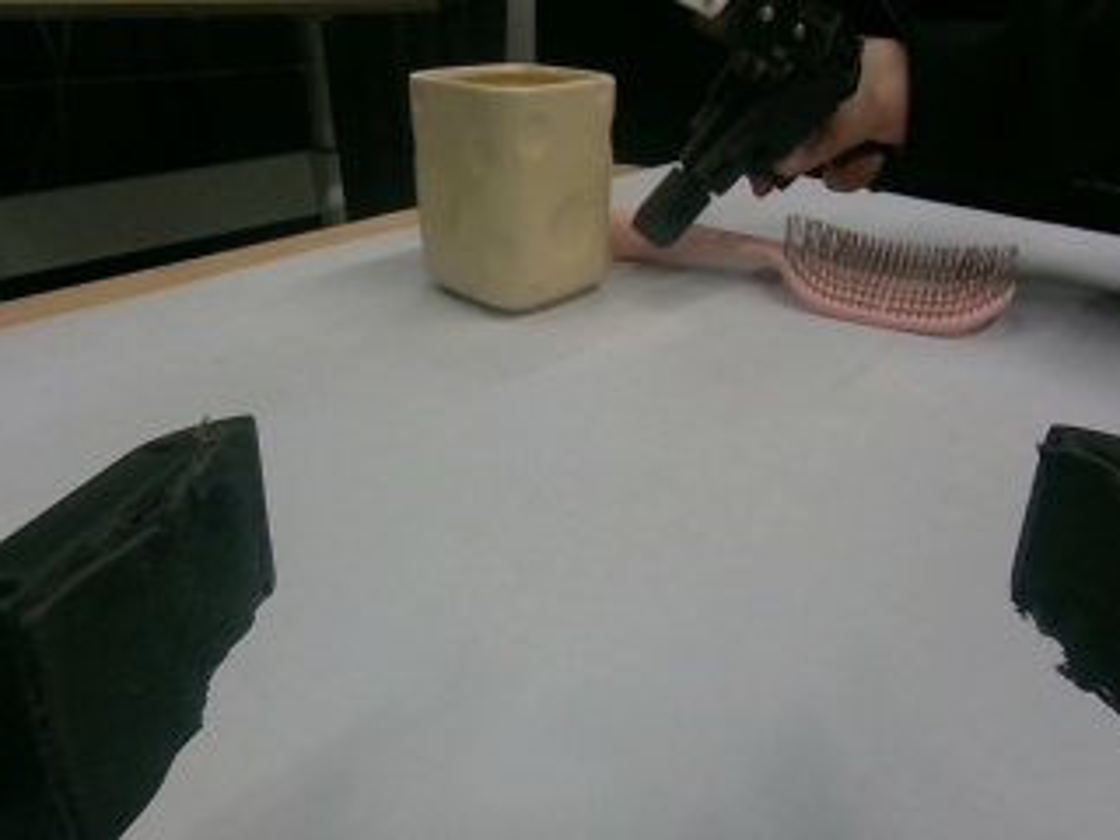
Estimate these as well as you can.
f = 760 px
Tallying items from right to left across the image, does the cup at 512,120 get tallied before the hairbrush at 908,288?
no
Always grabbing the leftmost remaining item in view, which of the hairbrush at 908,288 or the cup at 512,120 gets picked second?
the hairbrush
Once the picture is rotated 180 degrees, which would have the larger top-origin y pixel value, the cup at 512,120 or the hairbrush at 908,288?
the cup
